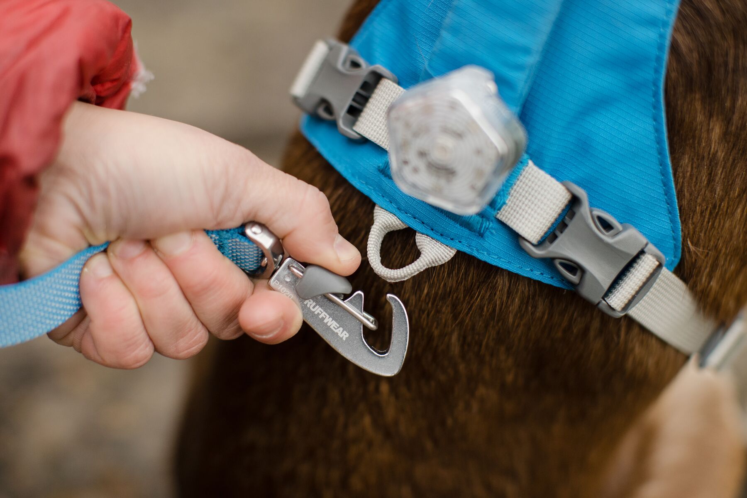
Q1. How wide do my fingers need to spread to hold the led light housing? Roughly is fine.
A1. 4 centimeters

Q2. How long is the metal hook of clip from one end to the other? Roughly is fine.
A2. 6 centimeters

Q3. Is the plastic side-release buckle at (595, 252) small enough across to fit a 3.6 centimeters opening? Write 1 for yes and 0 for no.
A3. 1

